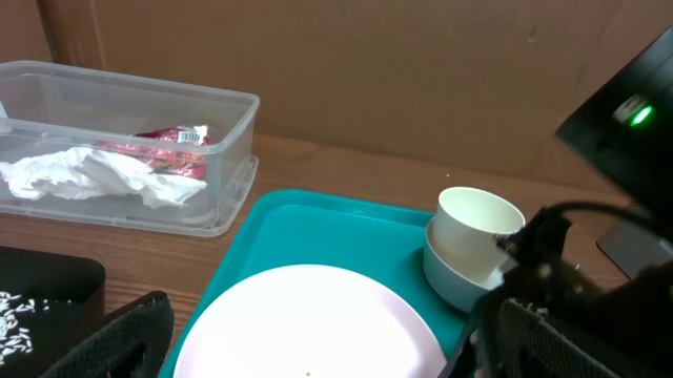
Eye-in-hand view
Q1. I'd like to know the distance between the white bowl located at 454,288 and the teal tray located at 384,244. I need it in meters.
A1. 0.102 meters.

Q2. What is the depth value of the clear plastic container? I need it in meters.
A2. 0.455 meters.

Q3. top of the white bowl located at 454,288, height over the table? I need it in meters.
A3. 0.043 meters.

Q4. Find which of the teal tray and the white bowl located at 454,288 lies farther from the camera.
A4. The teal tray.

